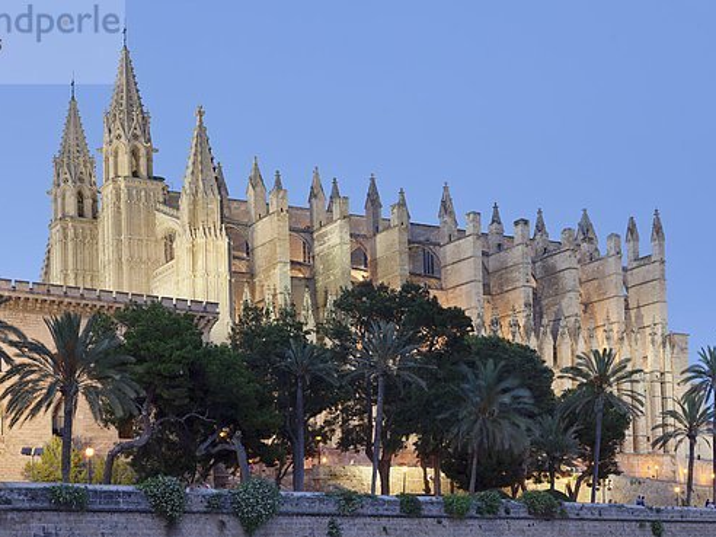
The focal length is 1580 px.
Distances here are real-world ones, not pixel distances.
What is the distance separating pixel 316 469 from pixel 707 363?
18.1m

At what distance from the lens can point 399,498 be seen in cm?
4245

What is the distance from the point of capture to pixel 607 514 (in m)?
50.6

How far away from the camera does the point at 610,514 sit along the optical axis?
166 feet

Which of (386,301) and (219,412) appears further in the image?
(386,301)

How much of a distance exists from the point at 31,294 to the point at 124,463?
9.07 meters

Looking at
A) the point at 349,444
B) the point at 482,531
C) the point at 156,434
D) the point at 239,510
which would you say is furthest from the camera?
the point at 349,444

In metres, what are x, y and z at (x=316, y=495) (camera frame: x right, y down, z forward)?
(-1.04, 5.70, 39.78)

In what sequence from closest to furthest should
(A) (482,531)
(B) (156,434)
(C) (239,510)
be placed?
(C) (239,510) → (A) (482,531) → (B) (156,434)

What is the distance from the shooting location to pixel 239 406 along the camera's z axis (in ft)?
179

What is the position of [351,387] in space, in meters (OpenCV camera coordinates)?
(-0.27, 4.84, 64.19)

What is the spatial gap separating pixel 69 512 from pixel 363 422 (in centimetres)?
3297

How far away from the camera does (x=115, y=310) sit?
2475 inches

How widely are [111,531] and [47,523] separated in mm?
1699

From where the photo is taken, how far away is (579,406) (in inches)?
2639

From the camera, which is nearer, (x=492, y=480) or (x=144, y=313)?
(x=144, y=313)

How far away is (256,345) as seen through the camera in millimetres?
61465

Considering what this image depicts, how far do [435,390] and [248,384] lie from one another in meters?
9.41

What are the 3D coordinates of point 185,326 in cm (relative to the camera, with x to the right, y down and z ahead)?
(-598, 202, 5482)

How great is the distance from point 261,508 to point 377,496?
5.16m

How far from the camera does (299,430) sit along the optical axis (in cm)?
5692

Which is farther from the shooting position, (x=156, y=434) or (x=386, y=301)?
(x=386, y=301)

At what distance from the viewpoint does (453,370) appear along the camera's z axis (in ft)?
207
